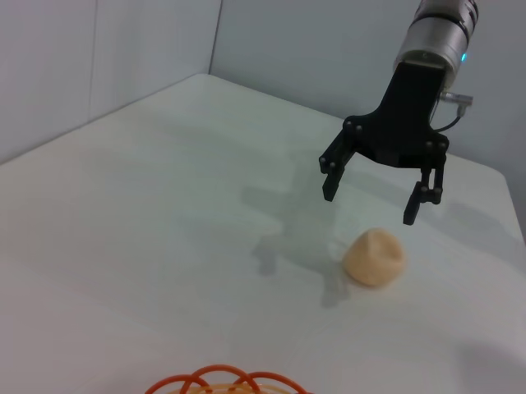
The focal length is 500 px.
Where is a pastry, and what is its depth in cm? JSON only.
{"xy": [374, 257], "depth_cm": 48.6}
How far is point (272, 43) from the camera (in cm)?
93.6
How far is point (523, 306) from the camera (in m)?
0.55
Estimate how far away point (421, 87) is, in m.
0.44
